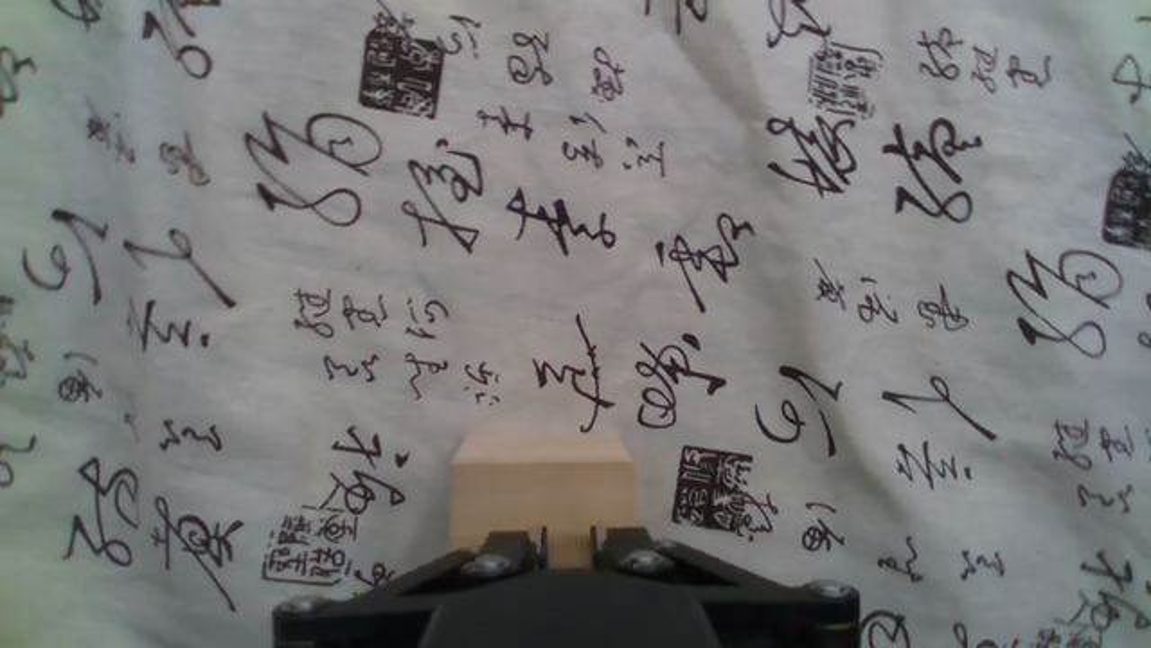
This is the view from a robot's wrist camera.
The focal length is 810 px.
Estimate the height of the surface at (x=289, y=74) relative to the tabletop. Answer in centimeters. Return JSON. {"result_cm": 0.0}
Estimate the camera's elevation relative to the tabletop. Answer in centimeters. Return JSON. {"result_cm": 32.0}
